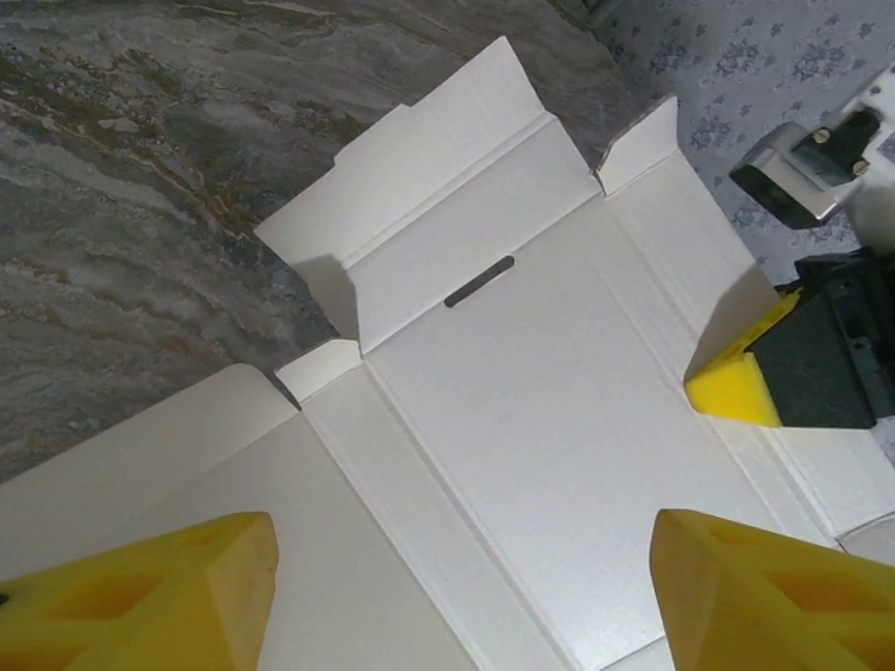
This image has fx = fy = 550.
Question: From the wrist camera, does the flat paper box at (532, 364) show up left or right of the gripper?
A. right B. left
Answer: A. right

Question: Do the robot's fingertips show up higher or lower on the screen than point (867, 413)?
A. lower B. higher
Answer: A. lower

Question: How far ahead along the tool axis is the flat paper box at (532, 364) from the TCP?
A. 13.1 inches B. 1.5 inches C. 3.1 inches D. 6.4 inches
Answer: D. 6.4 inches

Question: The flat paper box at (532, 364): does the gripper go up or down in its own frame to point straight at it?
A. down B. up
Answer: A. down

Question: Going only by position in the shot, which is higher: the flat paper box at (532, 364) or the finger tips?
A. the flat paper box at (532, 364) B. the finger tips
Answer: A. the flat paper box at (532, 364)

